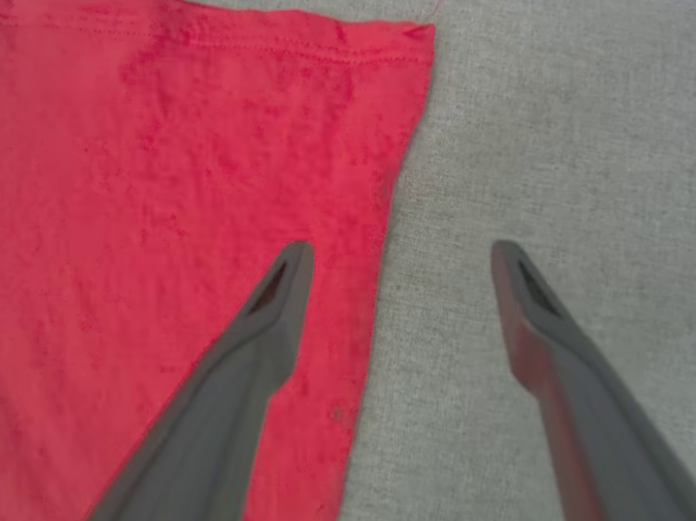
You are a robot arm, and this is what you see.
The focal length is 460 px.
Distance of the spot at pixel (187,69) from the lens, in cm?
19.8cm.
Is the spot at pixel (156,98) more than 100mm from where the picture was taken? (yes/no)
Yes.
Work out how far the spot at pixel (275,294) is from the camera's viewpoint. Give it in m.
0.091m.
